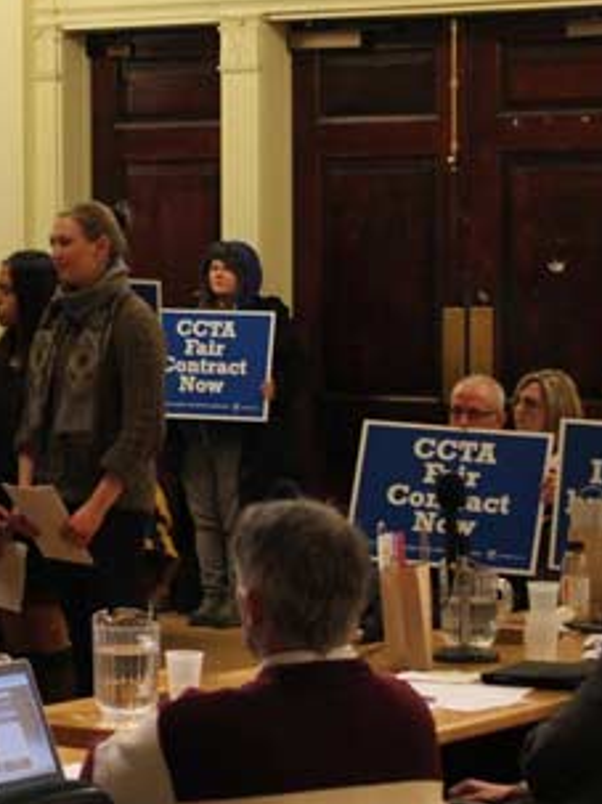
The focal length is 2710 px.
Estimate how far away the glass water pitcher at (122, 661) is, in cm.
470.3
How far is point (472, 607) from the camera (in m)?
5.473
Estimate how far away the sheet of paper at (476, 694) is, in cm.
497.3
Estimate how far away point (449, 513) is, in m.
5.539
